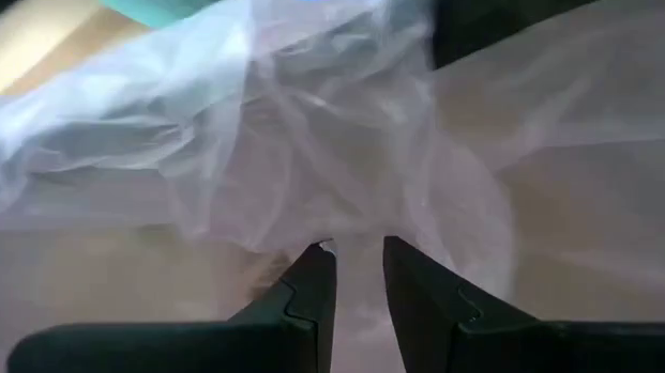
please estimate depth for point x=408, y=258 8.3 centimetres
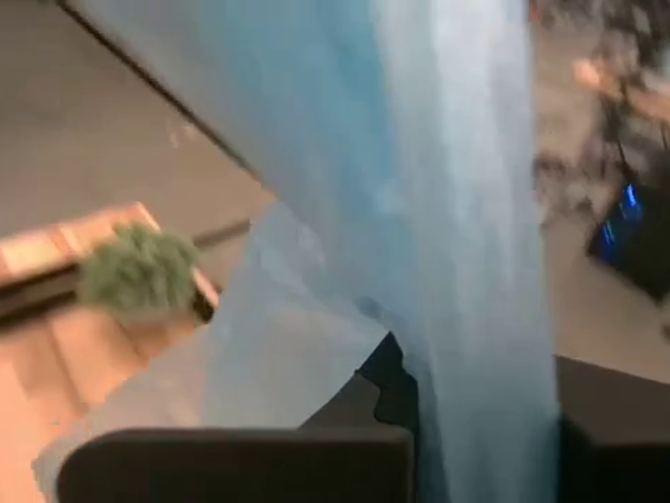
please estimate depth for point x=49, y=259 76.5 centimetres
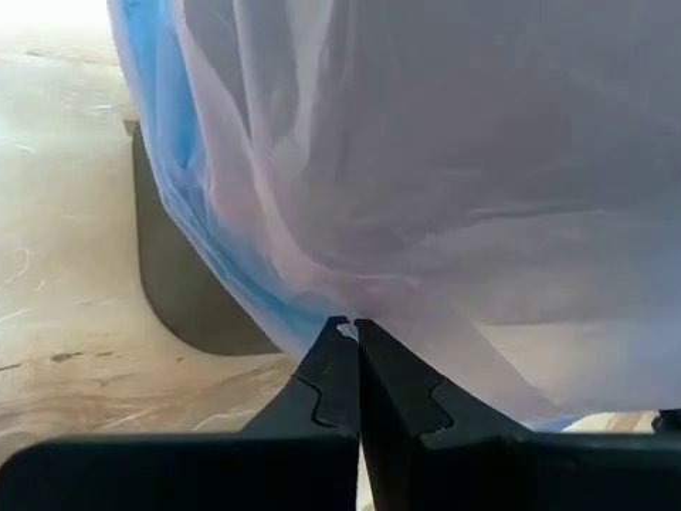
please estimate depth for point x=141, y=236 21.7 centimetres
